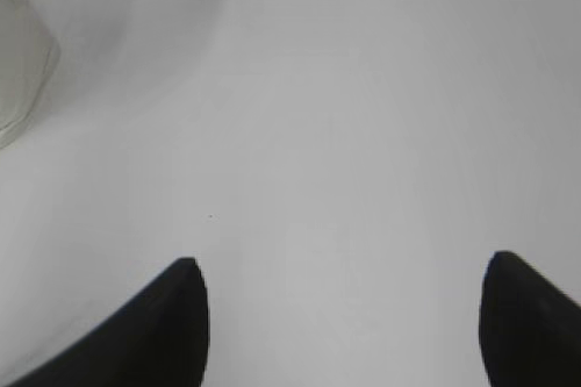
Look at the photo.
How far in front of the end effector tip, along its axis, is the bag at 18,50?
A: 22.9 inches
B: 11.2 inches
B
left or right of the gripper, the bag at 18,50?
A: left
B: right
A
